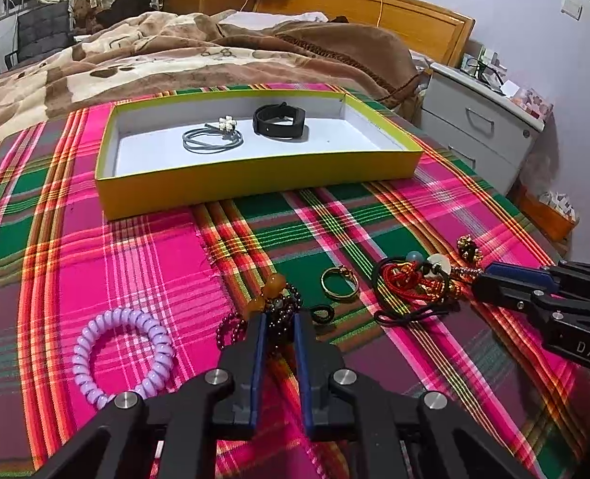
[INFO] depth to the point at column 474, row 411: 12.1 cm.
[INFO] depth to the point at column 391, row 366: 13.8 cm.
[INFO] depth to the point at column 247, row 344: 9.7 cm.
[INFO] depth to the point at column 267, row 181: 21.1 cm.
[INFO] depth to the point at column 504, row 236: 24.8 cm.
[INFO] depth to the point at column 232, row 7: 150.7 cm.
